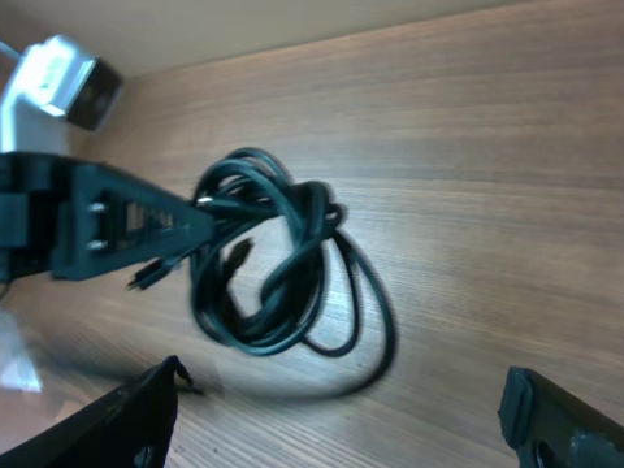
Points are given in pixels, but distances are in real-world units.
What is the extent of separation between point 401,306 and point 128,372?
414 millimetres

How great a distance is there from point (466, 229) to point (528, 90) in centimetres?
16.4

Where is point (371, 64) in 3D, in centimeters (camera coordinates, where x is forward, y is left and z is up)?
(56.4, -8.1, 22.9)

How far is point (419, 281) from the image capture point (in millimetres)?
413

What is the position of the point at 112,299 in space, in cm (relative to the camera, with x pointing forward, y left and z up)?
(69.5, 31.5, -10.4)

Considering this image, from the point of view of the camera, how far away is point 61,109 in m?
0.24

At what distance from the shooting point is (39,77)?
0.780 feet

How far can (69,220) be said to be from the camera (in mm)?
239

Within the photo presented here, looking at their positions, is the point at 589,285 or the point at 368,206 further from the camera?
the point at 368,206

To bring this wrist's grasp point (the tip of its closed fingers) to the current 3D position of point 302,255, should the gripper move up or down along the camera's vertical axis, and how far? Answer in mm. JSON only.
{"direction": "up", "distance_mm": 23}

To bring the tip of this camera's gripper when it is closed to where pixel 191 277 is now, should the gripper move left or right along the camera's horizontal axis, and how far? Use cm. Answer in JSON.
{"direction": "left", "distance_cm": 8.0}

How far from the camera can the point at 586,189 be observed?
35.4 centimetres

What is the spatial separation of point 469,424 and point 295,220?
24.6 cm

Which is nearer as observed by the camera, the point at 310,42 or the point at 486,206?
the point at 486,206

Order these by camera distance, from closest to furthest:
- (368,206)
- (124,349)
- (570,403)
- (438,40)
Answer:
(570,403)
(368,206)
(438,40)
(124,349)

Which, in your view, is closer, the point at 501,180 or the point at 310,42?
the point at 501,180

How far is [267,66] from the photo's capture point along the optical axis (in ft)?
2.28

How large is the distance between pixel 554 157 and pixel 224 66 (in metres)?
0.59

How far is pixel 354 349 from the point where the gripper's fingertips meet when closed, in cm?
34.4

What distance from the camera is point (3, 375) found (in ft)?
2.62

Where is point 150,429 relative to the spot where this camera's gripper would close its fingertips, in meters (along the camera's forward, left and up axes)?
(-0.011, 0.039, -0.003)

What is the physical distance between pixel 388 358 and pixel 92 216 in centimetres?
28.4

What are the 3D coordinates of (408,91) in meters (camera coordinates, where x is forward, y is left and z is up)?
(0.509, -0.120, 0.175)

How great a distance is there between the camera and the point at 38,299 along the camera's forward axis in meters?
0.83

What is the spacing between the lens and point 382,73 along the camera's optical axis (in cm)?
54.5

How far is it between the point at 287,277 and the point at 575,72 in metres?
0.37

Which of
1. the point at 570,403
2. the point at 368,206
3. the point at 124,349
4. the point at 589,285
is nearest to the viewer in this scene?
the point at 570,403
